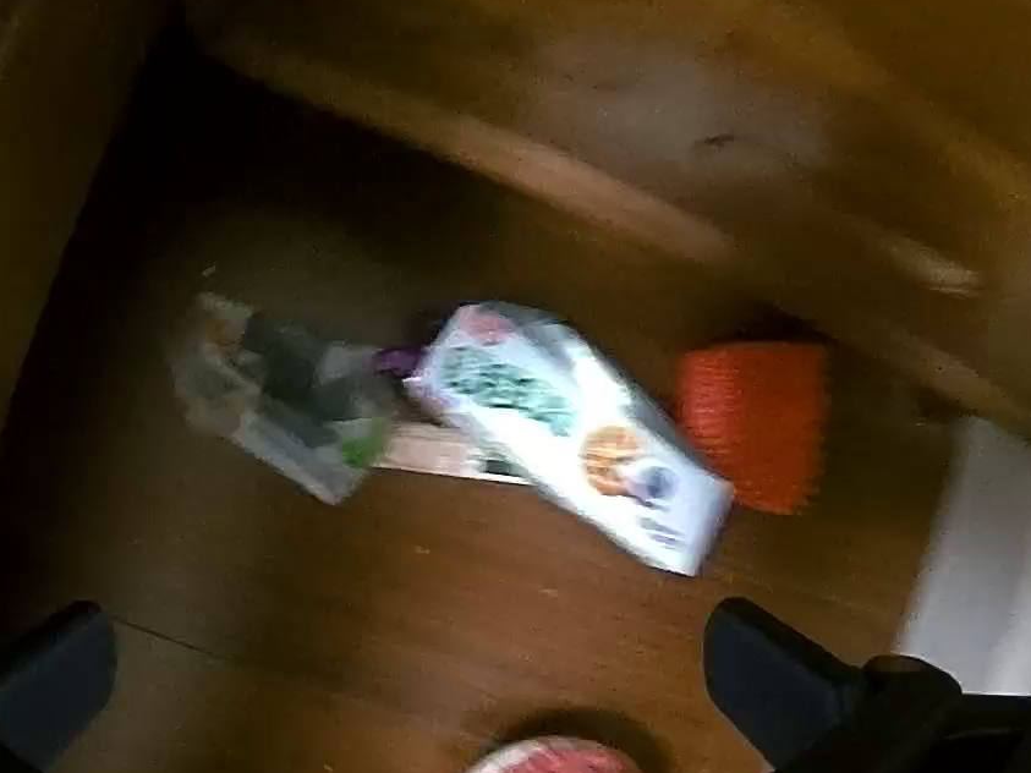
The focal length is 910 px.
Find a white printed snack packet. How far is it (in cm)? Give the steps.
Location: (569, 451)
Opposite edges: (539, 491), (623, 375)
Apparent span = √((623 - 539)² + (491 - 375)²) = 143 px
Real span ≈ 7.0 cm
Depth = focal length × real span / apparent span = 910 × 7.0 / 143 = 44.5 cm
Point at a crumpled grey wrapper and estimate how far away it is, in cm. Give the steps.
Location: (288, 409)
Opposite edges: (183, 330), (388, 450)
Apparent span = √((388 - 183)² + (450 - 330)²) = 238 px
Real span ≈ 12.1 cm
Depth = focal length × real span / apparent span = 910 × 12.1 / 238 = 46.3 cm
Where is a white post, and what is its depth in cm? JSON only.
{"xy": [1007, 554], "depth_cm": 46.7}
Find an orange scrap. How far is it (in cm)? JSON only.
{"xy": [758, 425], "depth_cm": 48.1}
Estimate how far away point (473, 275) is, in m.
0.484
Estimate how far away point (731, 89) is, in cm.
25.3
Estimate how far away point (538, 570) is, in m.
0.494
